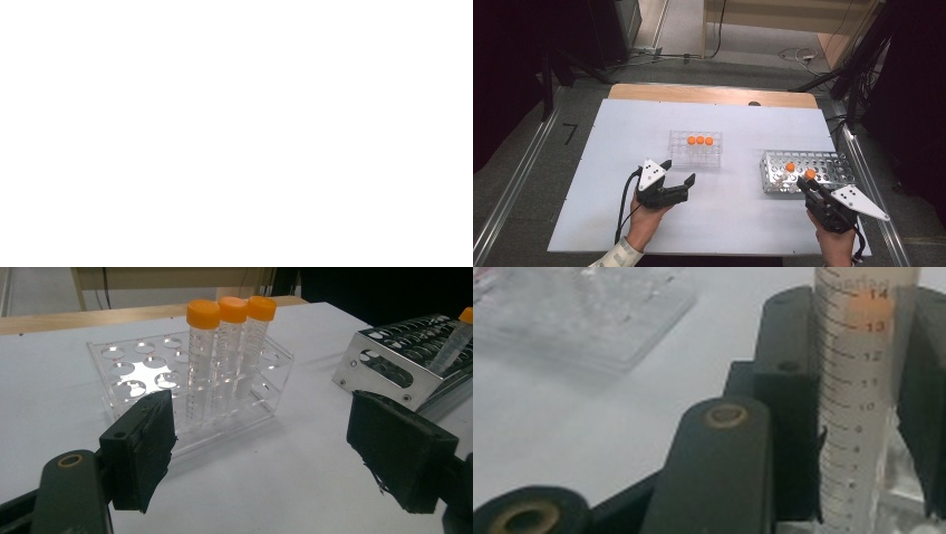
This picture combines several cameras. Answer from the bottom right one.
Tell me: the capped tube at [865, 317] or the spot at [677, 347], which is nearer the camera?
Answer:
the capped tube at [865, 317]
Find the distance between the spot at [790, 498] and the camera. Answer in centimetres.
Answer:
8.1 cm
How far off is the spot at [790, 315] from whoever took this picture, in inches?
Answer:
3.5 in
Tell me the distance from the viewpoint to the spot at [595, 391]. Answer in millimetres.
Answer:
331 mm
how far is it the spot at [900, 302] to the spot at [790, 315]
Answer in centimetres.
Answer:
2.0 cm
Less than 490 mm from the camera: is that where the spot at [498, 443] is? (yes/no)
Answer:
yes
